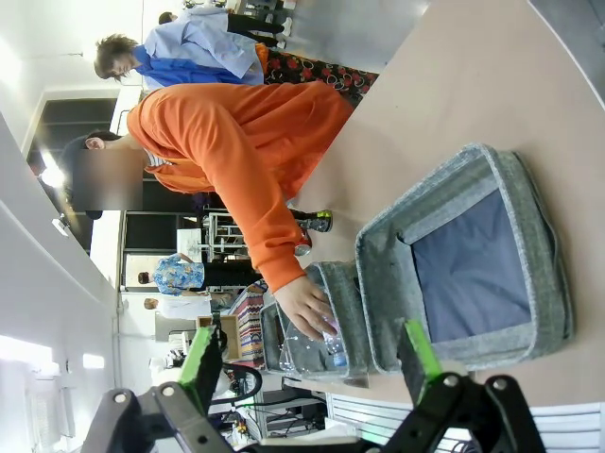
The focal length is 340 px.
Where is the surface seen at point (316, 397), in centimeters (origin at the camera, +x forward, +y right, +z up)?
(230.4, 9.9, -122.0)

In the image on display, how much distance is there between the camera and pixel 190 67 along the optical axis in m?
1.59

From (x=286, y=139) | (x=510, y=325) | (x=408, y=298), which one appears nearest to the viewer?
(x=510, y=325)

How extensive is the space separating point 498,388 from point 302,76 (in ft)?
5.87

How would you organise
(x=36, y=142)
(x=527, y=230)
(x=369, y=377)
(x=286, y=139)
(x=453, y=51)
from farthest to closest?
(x=36, y=142), (x=286, y=139), (x=369, y=377), (x=453, y=51), (x=527, y=230)

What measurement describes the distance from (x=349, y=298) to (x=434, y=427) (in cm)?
51.6

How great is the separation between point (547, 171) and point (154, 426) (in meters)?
0.40

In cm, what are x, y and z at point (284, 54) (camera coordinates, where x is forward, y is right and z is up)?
(163.5, -10.0, 95.5)

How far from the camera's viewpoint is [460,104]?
0.42 meters

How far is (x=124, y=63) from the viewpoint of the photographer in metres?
1.61

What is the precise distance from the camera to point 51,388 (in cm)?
224.5

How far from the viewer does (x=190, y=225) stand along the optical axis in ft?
19.27

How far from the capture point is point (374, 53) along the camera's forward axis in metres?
2.09

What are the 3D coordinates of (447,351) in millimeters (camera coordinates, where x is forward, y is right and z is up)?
(430, 205, -168)

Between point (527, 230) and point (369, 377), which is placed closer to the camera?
point (527, 230)

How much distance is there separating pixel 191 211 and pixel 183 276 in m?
2.17

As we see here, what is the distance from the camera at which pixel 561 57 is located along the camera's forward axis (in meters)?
0.26

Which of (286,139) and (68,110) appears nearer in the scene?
(286,139)

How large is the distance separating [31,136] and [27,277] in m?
3.37

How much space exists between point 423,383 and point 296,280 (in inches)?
21.11

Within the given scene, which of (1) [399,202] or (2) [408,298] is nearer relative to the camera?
(1) [399,202]

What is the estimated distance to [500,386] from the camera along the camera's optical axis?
0.09 meters

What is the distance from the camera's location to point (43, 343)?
2291 mm
